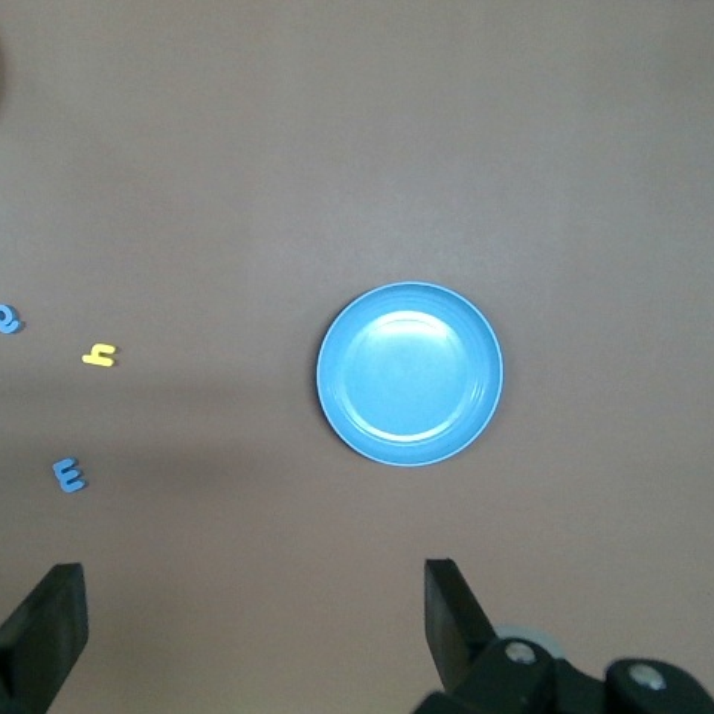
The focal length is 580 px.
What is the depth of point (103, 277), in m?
0.627
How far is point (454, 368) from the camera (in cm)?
62.5
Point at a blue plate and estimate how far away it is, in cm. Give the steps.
Pixel: (408, 357)
Edges: (317, 374), (502, 374)
Apparent size = 502 − 317 = 185 px
True size ≈ 19.6 cm
Distance from the camera = focal length × true size / apparent size = 580 × 19.6 / 185 = 61.4 cm
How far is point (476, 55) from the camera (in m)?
0.598
